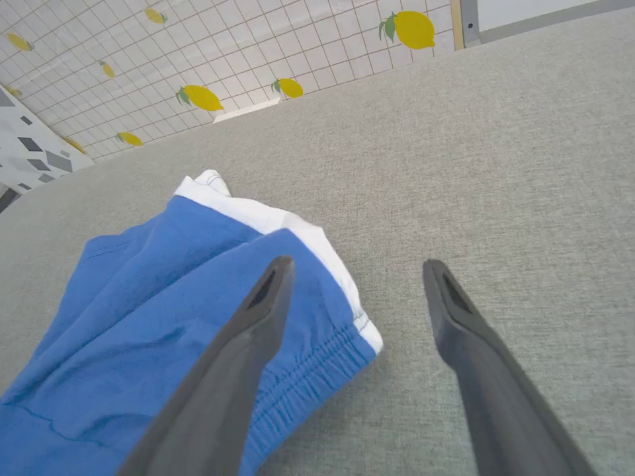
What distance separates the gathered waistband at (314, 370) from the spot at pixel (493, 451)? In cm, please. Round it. 10 centimeters
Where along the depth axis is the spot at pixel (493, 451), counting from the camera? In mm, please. 58 millimeters
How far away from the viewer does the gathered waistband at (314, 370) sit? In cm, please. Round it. 14 centimeters
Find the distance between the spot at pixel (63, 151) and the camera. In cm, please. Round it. 121 centimeters
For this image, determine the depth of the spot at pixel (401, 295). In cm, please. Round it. 17 centimeters
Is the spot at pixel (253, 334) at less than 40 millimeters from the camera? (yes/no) no
